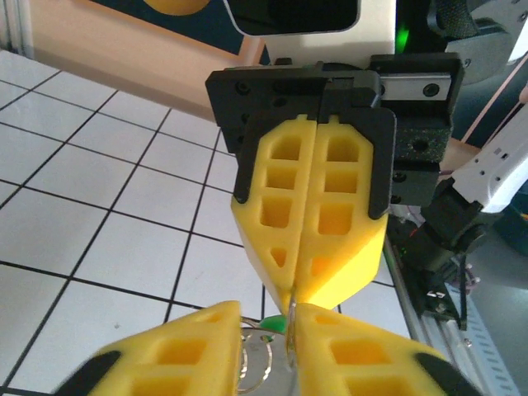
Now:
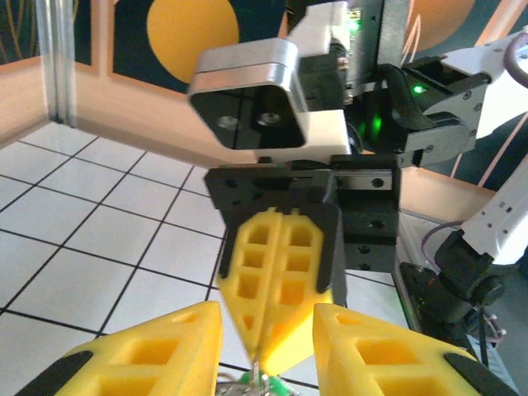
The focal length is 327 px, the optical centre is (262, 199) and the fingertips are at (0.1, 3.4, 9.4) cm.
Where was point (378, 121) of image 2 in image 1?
[404, 34]
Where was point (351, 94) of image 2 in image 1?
out of view
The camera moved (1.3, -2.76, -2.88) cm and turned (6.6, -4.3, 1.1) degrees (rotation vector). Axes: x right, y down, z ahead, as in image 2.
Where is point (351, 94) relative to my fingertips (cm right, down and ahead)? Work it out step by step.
Same point in image 1: out of view, so can't triangulate
Depth ≈ 20.1 cm
Right of the camera = (x - centre x) · depth / focal length = (351 - 262) · 20.1 / 327 = 5.5 cm
Down from the camera = (y - centre y) · depth / focal length = (94 - 199) · 20.1 / 327 = -6.5 cm
From the fingertips = (right, down, depth) - fingertips = (5.5, -6.5, 20.1) - (0.1, 3.4, 9.4) = (5.4, -9.9, 10.7) cm
Between the fingers? no
